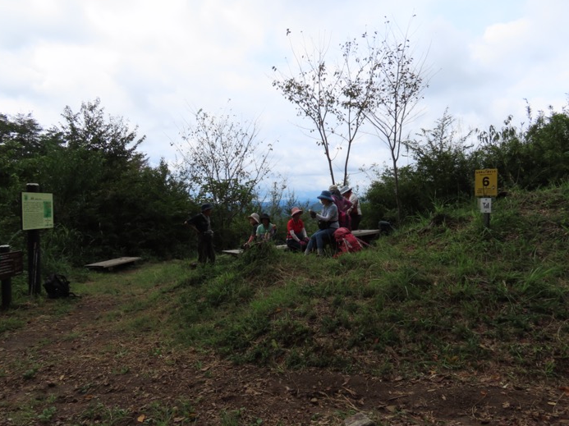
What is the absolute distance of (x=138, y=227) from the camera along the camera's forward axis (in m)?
12.6

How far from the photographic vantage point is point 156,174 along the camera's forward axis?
14.3 metres

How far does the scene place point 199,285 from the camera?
20.7ft

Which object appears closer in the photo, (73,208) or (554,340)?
(554,340)

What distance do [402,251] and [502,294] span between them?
76.7 inches

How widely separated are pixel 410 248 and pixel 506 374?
305cm

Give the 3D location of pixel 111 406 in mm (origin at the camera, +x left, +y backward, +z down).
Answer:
(1277, -3132, 1431)

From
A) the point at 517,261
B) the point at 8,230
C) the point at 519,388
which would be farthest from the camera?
the point at 8,230

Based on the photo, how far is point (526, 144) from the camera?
7897 millimetres

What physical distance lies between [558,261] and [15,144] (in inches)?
521

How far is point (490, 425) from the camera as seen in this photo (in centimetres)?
252

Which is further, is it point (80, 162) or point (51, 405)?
point (80, 162)

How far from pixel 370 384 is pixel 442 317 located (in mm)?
1027

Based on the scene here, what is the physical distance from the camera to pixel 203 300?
5.48 meters

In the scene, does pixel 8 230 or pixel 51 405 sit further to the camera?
pixel 8 230

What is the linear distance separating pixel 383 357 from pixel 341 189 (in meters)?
4.96

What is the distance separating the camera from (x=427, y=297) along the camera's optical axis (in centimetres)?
402

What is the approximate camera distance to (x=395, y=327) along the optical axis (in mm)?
3725

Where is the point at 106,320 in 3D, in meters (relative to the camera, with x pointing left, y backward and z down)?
(2.37, -5.64, 1.43)

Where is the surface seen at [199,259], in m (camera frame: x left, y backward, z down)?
(1.74, -8.70, 0.96)

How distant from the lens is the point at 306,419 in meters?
2.77

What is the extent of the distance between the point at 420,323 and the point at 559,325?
3.63 feet

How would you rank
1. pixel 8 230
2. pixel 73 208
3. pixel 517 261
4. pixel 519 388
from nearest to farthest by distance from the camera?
1. pixel 519 388
2. pixel 517 261
3. pixel 8 230
4. pixel 73 208
